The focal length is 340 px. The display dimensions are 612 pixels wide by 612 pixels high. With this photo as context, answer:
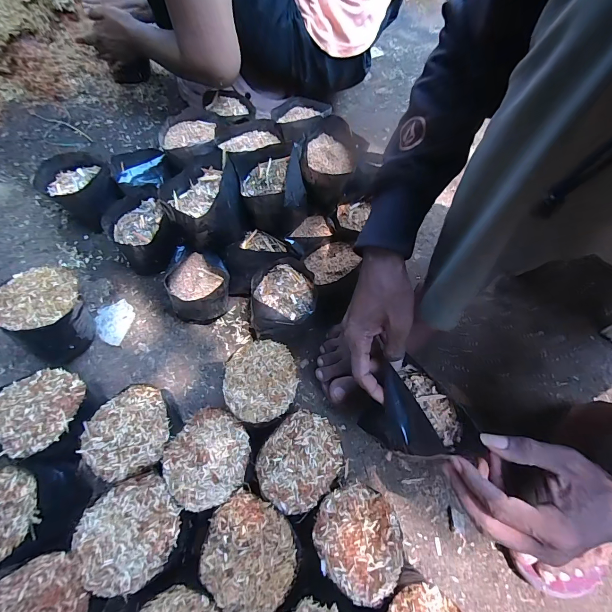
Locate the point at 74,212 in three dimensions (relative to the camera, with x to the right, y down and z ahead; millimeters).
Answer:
(-393, -159, 572)

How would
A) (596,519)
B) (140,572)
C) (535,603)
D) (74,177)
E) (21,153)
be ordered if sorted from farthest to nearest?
(21,153) → (74,177) → (535,603) → (140,572) → (596,519)

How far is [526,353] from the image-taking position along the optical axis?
0.549 m

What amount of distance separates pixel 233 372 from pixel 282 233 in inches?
9.34

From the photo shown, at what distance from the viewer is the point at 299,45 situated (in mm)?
587

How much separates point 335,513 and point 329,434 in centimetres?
7.5

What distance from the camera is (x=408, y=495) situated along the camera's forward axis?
45.2cm

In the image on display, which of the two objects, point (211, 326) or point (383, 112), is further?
point (383, 112)

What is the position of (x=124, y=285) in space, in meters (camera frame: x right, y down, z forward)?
(-0.296, -0.034, 0.550)

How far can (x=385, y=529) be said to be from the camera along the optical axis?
1.119ft

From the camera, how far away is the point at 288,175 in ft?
1.553

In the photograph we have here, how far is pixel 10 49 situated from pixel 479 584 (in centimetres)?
128.2

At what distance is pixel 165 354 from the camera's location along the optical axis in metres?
0.501

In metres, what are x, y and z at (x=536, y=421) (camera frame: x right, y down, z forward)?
(0.344, 0.173, 0.503)

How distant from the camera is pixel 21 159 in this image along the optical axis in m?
0.655

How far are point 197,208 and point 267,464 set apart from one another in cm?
33.1

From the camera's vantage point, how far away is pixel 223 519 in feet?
1.116

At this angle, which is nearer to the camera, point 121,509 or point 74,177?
point 121,509

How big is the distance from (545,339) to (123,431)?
2.077ft

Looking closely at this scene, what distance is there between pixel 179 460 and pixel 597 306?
686 mm

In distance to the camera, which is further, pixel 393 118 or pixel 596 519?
pixel 393 118

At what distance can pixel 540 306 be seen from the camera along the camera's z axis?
23.20 inches

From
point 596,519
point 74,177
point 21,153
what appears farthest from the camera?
point 21,153
